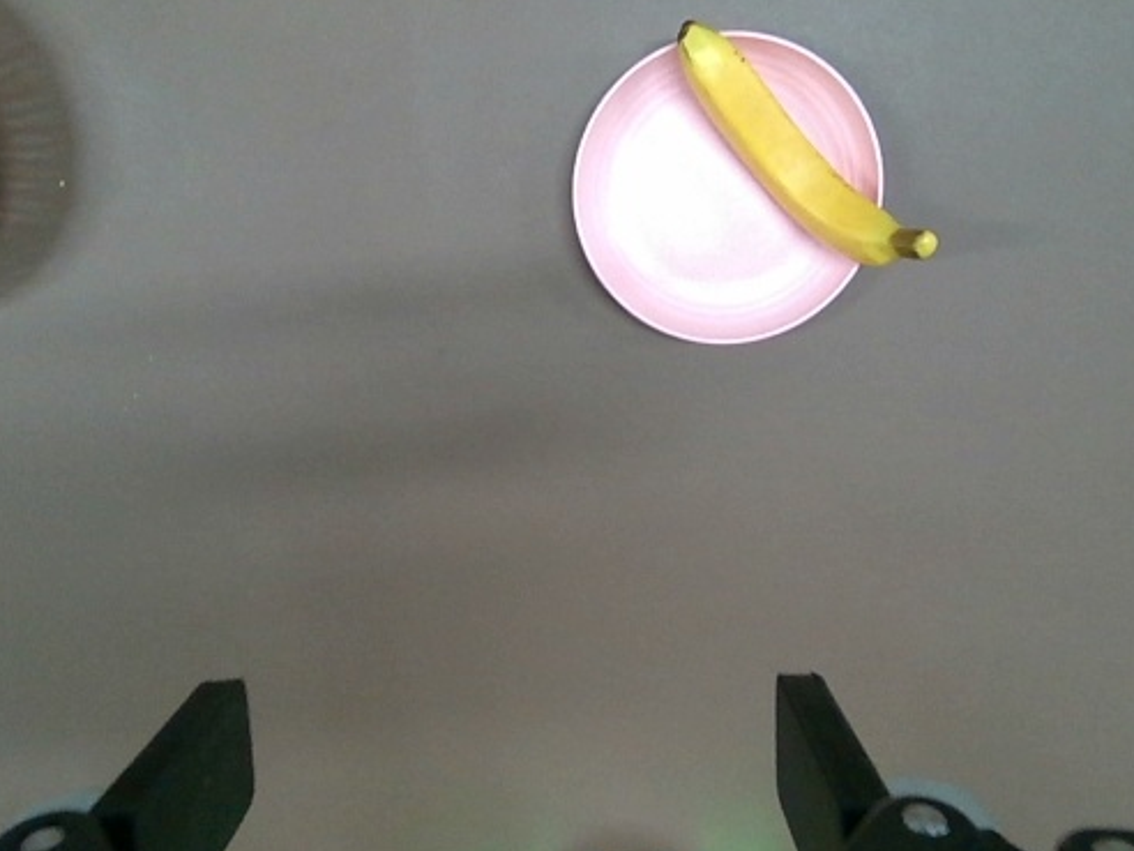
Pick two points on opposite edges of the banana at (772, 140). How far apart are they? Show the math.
Physical size ≈ 18.0 cm
Endpoints: (680, 52), (896, 257)
Size in pixels = √((896 - 680)² + (257 - 52)²) = 298 px
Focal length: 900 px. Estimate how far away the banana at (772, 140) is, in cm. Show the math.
Distance = focal length × physical size / size in pixels = 900 × 18.0 / 298 = 54.4 cm
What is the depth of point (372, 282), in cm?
62.5
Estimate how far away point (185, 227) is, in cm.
62.4
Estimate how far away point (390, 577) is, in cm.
68.0
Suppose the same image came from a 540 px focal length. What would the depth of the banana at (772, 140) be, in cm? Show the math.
Distance = focal length × physical size / size in pixels = 540 × 18.0 / 298 = 32.6 cm
